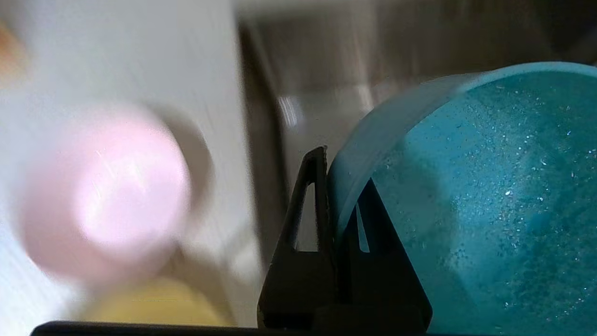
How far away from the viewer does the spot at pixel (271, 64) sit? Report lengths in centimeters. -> Somewhere near 42.3 cm.
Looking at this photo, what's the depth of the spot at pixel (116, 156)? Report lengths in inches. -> That's 10.1 in.
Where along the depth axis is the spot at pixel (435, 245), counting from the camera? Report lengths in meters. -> Roughly 0.169 m.
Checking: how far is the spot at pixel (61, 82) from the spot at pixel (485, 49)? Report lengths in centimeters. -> 54.6 cm or so.
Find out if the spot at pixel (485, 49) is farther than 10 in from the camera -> yes
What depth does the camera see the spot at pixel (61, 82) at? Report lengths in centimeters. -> About 27.4 cm.
